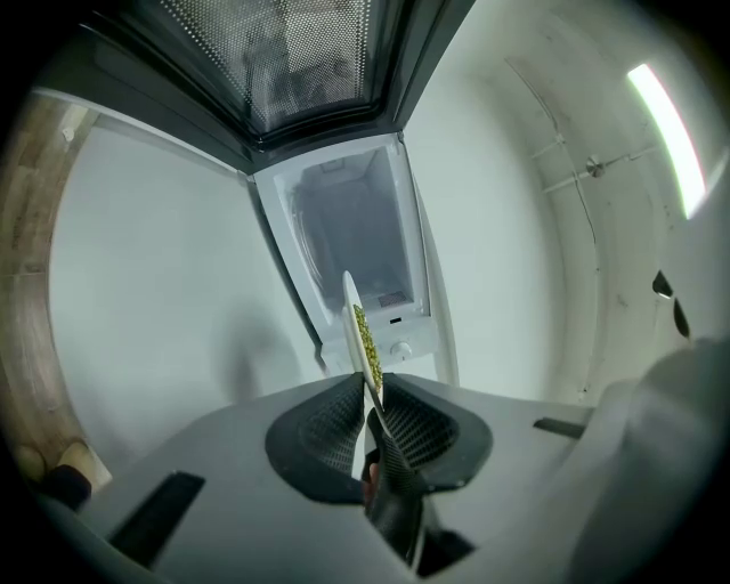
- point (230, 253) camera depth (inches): 6.7
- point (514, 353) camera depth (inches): 53.9
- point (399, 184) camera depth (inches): 9.5
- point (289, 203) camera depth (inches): 11.1
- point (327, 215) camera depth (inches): 19.0
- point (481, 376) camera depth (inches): 54.7
